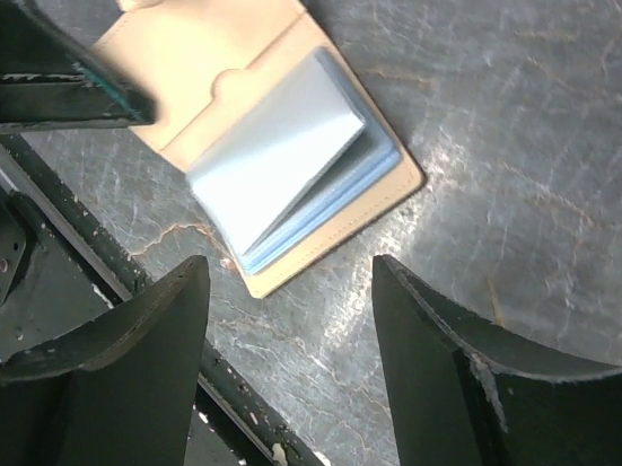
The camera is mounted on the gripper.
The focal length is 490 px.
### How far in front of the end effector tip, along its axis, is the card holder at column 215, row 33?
12.9 cm

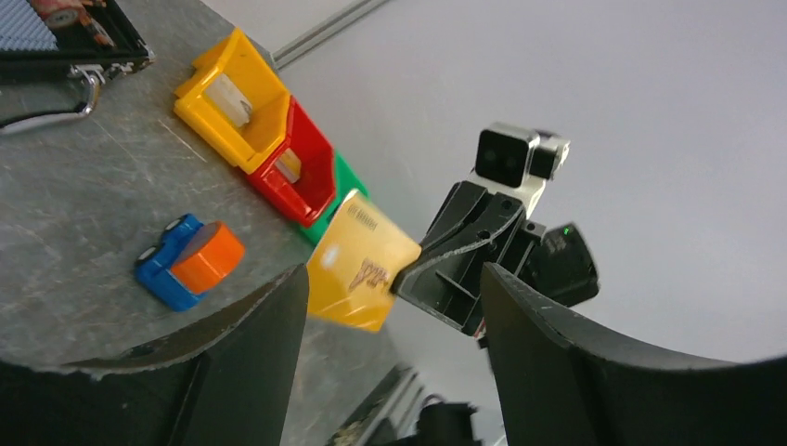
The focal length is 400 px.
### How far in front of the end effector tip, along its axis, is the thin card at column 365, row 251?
3.6 cm

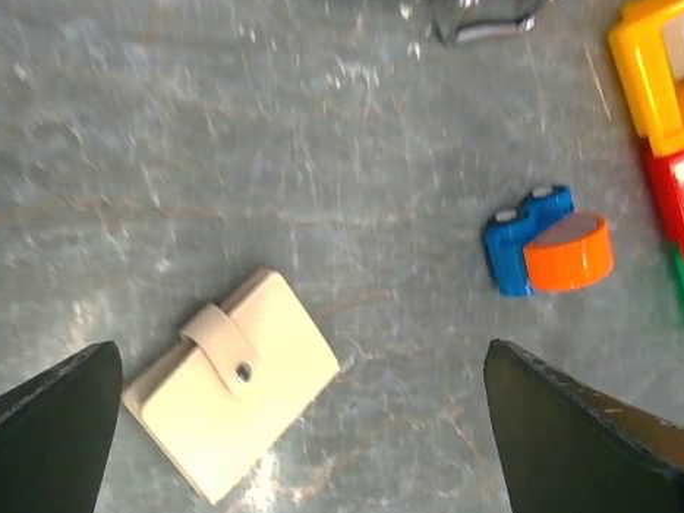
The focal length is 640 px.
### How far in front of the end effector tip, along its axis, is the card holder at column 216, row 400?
7.3 cm

